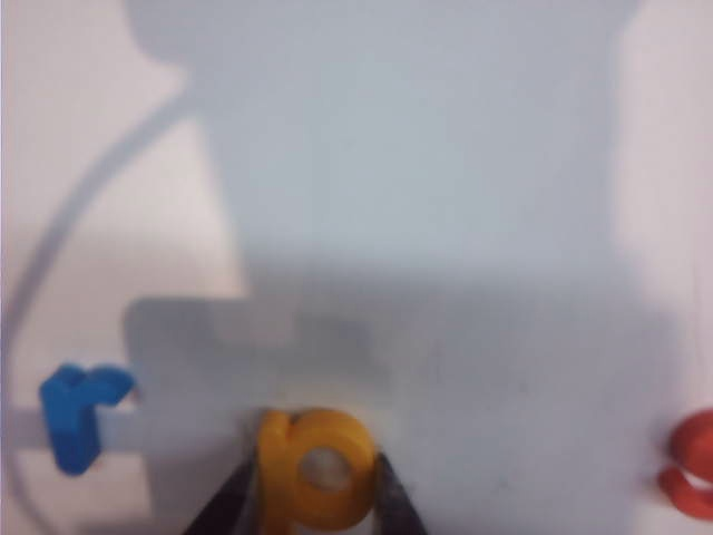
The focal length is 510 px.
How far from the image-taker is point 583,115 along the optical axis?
0.084 m

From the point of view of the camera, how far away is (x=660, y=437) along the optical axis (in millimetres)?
103

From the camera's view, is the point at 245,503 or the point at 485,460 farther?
the point at 485,460

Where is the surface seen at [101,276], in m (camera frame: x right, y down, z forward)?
(-0.050, 0.002, 0.097)

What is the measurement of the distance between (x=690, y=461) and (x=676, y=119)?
65mm

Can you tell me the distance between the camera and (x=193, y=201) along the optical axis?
9.1cm

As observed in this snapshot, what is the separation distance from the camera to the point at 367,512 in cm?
9.9

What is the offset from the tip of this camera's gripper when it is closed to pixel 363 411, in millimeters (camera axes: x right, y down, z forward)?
(9, -7, 8)

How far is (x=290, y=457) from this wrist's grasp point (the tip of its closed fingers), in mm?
5

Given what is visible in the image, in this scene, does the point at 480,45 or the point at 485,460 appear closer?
the point at 480,45

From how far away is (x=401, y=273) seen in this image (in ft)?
0.308

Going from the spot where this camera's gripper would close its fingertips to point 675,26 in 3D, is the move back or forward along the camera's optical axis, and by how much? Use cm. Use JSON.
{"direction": "back", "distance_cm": 1.7}

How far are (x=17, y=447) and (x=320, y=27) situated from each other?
4.26 inches

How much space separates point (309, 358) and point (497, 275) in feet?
0.131

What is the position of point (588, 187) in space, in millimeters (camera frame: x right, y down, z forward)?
(39, -13, 87)

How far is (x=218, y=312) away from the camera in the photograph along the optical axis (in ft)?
0.322

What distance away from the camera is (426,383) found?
0.101 meters

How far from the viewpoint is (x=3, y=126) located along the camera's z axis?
8.8 centimetres

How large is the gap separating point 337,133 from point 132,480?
0.088 metres

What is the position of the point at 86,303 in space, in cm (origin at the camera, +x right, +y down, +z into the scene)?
(-5.4, 0.7, 9.9)

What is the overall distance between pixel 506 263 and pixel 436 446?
0.137 ft

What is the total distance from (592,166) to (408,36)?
0.123 ft

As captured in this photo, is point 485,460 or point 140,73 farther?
point 485,460

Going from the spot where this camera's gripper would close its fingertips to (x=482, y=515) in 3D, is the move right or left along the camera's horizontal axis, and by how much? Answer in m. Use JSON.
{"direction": "right", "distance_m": 0.035}

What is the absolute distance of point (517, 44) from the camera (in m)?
0.080
